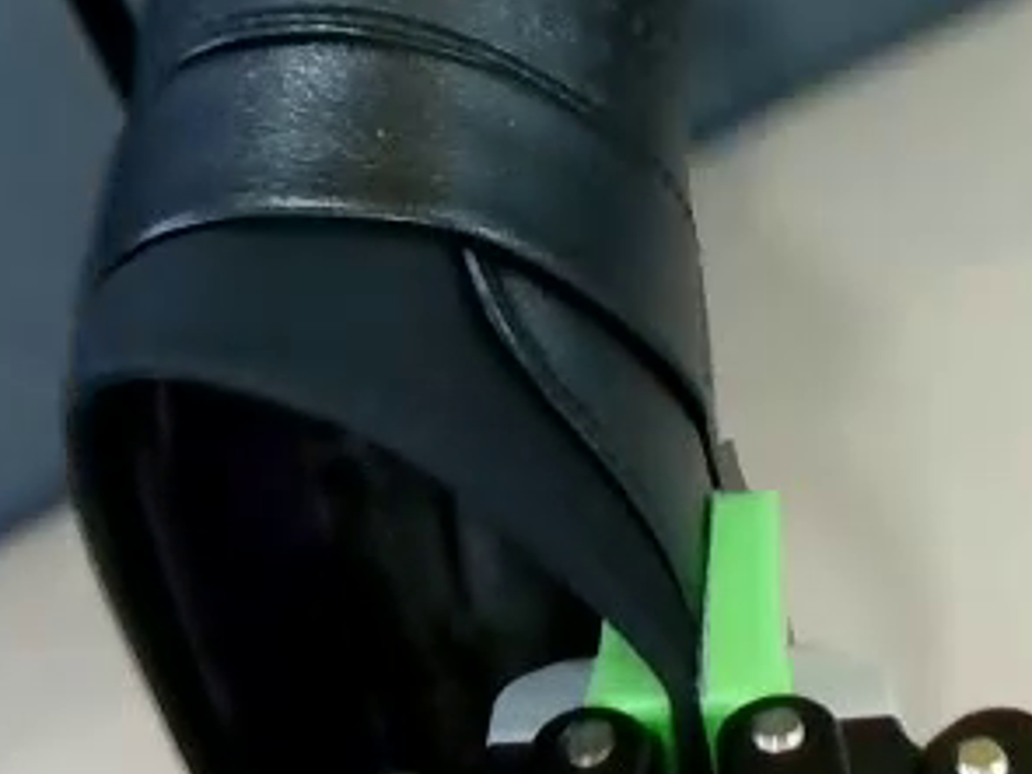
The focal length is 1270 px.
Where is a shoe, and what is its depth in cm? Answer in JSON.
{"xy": [390, 394], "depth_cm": 11.6}
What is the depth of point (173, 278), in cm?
12.0
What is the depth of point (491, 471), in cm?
11.7
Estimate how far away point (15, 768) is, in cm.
34.0
